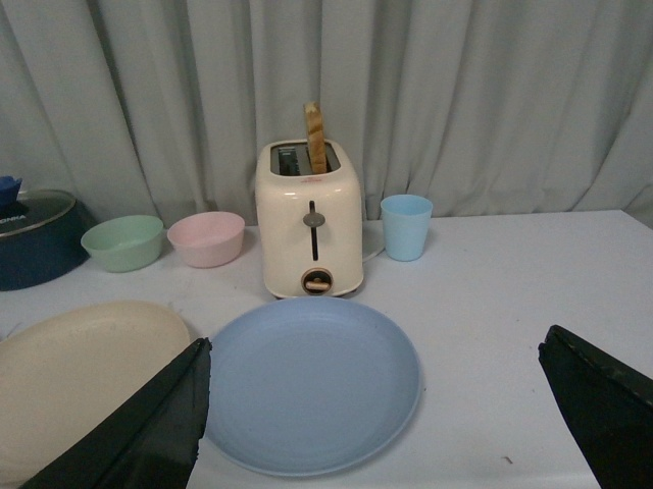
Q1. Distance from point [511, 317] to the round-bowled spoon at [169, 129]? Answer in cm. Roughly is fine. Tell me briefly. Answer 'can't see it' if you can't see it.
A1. can't see it

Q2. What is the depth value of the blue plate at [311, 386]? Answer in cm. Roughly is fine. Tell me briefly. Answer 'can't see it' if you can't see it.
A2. Relative to the camera, the blue plate at [311, 386] sits at a depth of 41 cm.

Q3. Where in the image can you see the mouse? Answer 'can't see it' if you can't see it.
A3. can't see it

